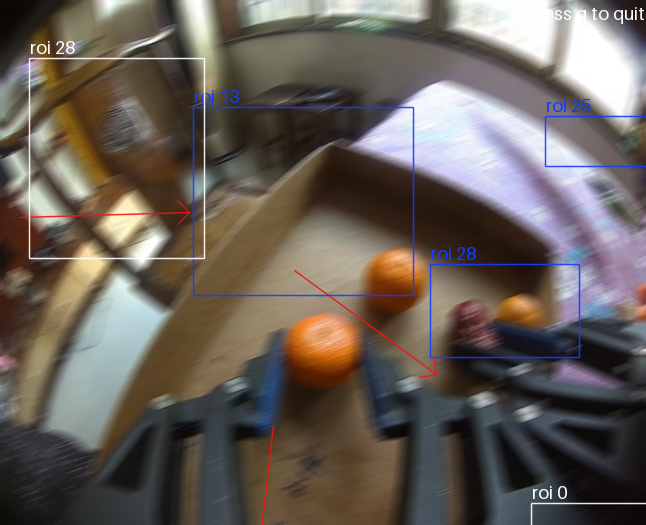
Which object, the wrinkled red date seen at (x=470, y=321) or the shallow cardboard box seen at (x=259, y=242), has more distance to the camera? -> The shallow cardboard box.
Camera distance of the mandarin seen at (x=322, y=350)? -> Roughly 4.0 inches.
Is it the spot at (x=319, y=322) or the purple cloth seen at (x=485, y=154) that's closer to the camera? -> The spot at (x=319, y=322) is the nearer one.
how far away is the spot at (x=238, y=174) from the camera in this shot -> 57.4 inches from the camera.
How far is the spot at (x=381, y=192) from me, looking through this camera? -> Approximately 7.3 inches.
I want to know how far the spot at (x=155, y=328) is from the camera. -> I'd say 37.1 inches.
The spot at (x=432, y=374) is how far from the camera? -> 4.9 inches, roughly.
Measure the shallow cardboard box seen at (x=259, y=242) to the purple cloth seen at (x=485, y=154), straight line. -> Close to 12.4 inches.
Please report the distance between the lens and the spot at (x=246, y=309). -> It's roughly 5.8 inches from the lens.
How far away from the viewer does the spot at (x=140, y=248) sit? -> Close to 46.9 inches.
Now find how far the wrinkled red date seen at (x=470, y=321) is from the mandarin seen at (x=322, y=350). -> Roughly 3.4 inches in a straight line.
